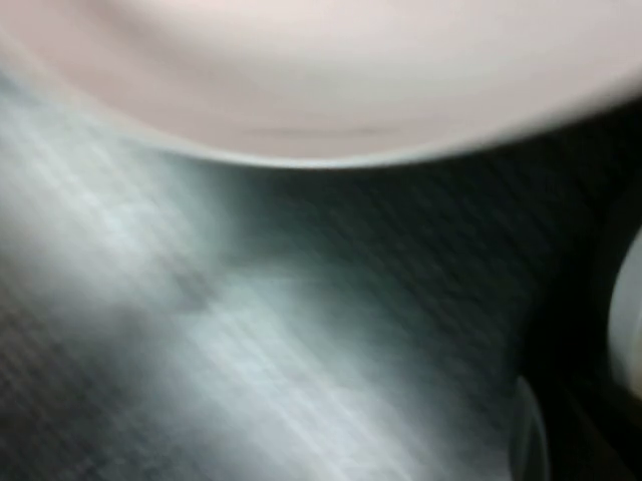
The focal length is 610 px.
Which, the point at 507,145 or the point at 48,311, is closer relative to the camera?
the point at 507,145

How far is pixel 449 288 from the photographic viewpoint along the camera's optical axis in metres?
0.134

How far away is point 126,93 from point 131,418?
8.8 centimetres

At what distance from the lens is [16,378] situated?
168 millimetres

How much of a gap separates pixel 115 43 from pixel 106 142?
24mm

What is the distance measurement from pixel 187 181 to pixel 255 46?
35 millimetres

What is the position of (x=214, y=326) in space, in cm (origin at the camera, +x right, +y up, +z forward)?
(-2.6, -1.8, 14.8)

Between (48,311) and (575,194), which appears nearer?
(575,194)

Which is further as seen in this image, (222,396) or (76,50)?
(222,396)

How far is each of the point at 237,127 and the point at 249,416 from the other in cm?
7.5

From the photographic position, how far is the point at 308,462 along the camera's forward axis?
0.156 m

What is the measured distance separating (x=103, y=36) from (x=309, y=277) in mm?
65

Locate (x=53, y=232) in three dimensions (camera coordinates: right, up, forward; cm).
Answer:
(-6.5, 0.5, 14.9)

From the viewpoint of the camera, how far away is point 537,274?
0.128m

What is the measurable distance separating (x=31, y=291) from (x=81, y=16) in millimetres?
72

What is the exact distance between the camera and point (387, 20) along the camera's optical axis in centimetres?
11.1

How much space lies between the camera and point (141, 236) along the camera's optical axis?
0.472 ft

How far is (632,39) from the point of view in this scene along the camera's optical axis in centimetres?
10.1

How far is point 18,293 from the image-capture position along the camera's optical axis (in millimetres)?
158

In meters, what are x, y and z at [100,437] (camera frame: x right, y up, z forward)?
(-0.060, -0.050, 0.168)

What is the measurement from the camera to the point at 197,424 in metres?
0.160
